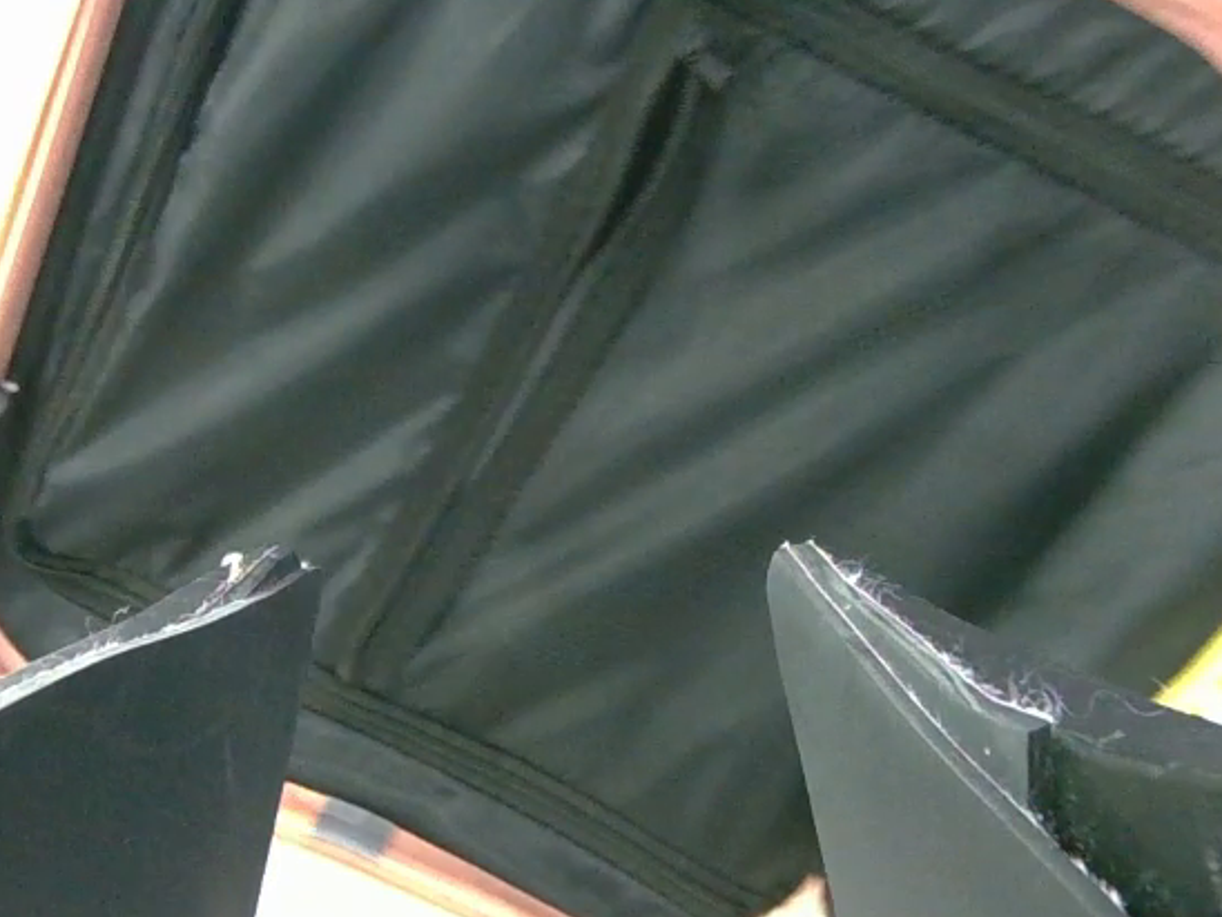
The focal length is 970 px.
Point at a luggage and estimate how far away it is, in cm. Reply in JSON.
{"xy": [609, 244], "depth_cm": 33.9}
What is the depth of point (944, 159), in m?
0.33
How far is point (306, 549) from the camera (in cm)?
36.4
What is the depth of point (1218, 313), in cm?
32.1
